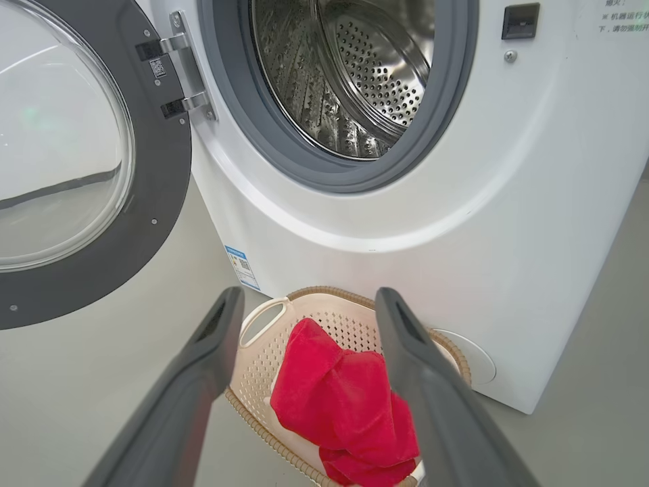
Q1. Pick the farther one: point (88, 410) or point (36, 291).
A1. Point (88, 410).

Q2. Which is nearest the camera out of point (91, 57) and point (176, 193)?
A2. Point (91, 57).

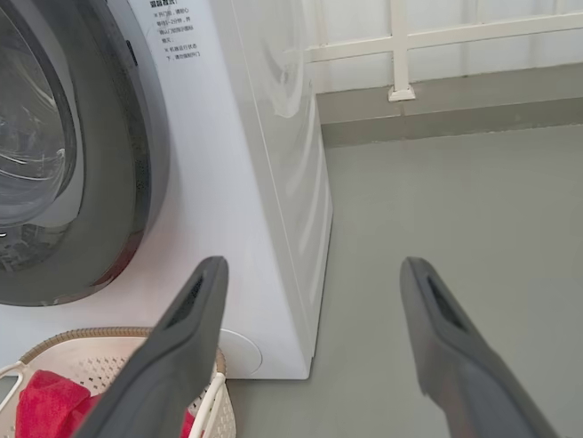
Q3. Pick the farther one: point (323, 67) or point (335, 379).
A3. Point (323, 67).

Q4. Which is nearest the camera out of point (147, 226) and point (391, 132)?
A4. Point (147, 226).

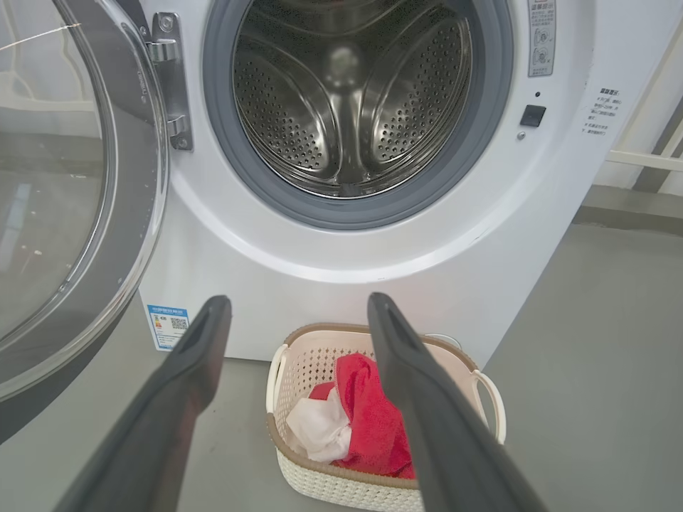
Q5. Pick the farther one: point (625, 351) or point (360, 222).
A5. Point (625, 351).

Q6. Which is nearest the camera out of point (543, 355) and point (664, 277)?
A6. Point (543, 355).

